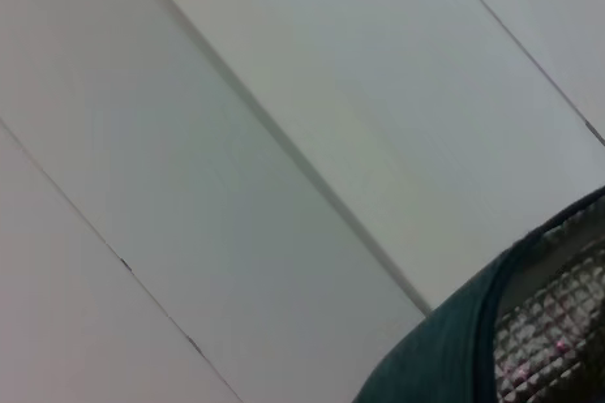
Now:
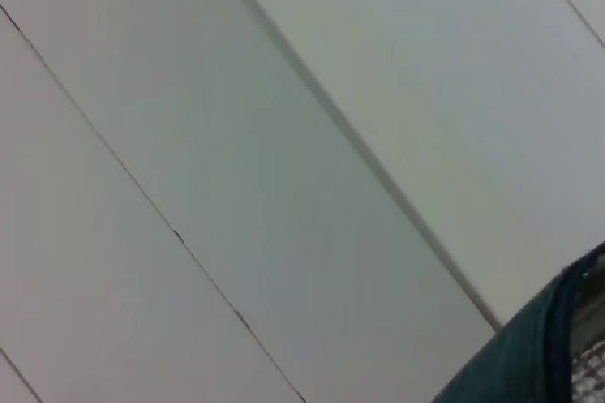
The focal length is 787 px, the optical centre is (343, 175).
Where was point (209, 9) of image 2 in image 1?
[145, 34]
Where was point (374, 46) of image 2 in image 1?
[310, 61]
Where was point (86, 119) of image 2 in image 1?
[25, 148]
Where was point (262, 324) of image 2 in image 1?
[215, 343]
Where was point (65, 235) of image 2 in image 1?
[9, 267]
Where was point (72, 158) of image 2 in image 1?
[12, 189]
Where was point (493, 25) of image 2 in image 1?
[419, 34]
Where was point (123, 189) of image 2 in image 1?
[66, 217]
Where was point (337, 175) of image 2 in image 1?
[282, 191]
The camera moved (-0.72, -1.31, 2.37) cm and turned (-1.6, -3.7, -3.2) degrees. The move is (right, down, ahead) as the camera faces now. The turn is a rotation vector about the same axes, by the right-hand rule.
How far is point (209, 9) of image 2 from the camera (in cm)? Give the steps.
Match in image 1: (145, 34)
Lens distortion: small
Without the rotation = (145, 34) rotated by (1.6, 3.7, 3.2) degrees = (206, 4)
Shift in y = 4 − 9 = -5 px, too small to triangulate
Estimated depth ≈ 131.5 cm
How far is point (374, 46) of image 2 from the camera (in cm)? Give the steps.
Match in image 1: (310, 61)
Lens distortion: small
Without the rotation = (310, 61) rotated by (1.6, 3.7, 3.2) degrees = (368, 38)
Shift in y = 38 − 46 = -8 px, too small to triangulate
Estimated depth ≈ 99.7 cm
